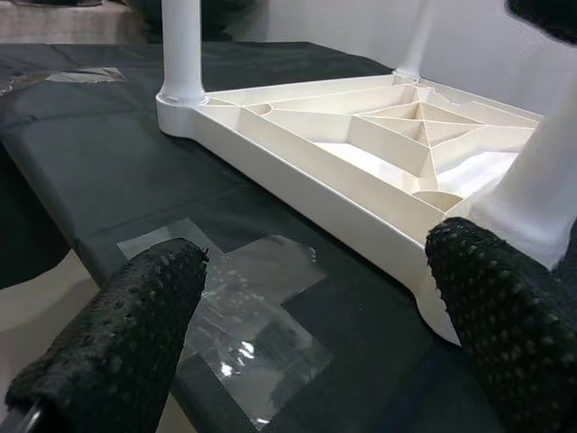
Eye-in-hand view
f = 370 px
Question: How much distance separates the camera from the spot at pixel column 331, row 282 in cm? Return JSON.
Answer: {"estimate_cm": 26.3}

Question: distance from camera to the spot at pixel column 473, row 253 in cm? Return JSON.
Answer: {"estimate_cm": 8.3}

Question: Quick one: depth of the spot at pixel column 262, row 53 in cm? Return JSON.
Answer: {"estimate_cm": 83.2}

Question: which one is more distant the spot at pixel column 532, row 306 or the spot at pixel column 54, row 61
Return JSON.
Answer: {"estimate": "spot at pixel column 54, row 61"}

